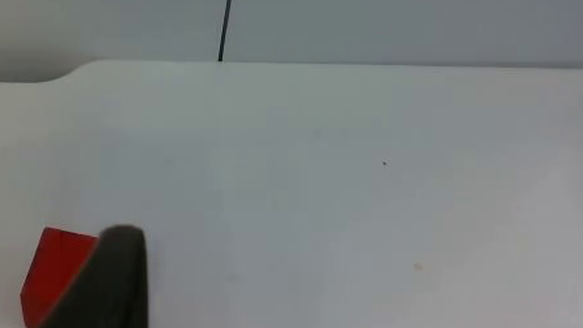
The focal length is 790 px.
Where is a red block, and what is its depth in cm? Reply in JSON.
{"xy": [63, 251], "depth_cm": 52.1}
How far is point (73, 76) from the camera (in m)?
0.703
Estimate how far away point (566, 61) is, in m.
0.764
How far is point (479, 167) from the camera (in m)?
0.665
